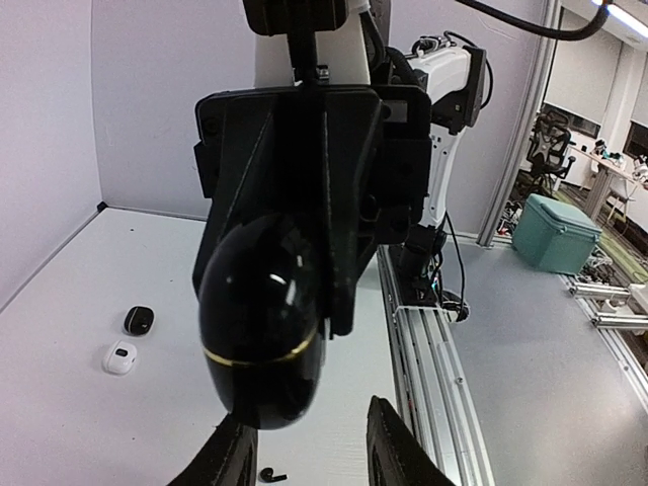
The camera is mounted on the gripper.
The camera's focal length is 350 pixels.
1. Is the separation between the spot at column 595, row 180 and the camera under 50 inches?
No.
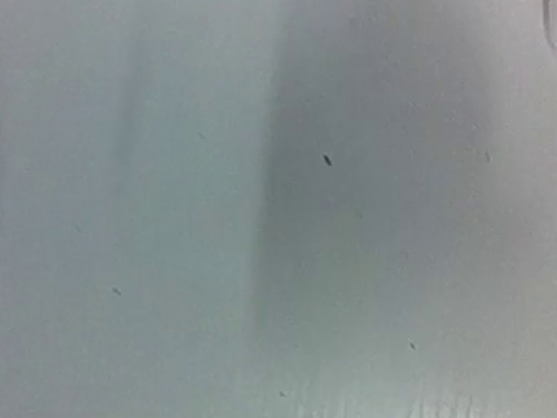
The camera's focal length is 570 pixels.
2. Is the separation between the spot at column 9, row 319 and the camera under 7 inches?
No.
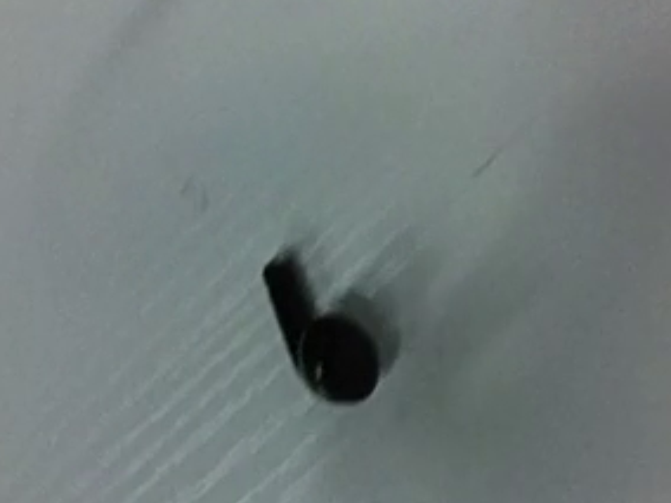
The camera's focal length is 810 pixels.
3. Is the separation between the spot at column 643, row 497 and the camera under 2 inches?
No.
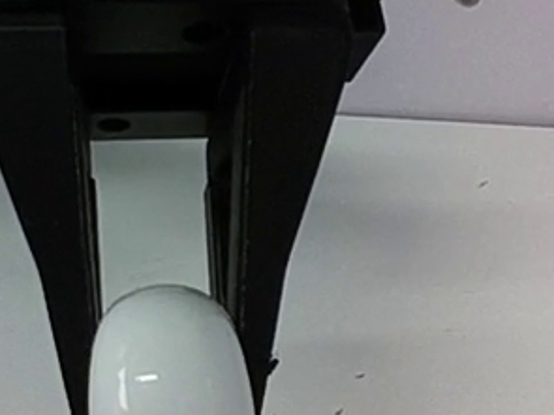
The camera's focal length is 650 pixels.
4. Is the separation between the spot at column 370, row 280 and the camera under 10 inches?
No.
